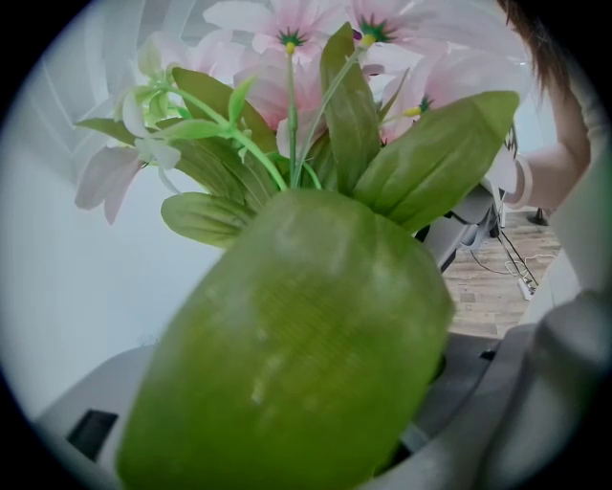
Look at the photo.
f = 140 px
Is distance camera to point (245,292) smaller than 1 inch? Return a boolean. false
Please determine how far apart point (410,319) and point (292,208) are. Tell me briefly. The distance separating point (410,319) and point (292,208) is roughly 3.9 inches.
Can you see a broad green leaf? Return a boolean. true
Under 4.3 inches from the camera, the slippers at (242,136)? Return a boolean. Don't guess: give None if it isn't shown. None
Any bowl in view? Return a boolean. false
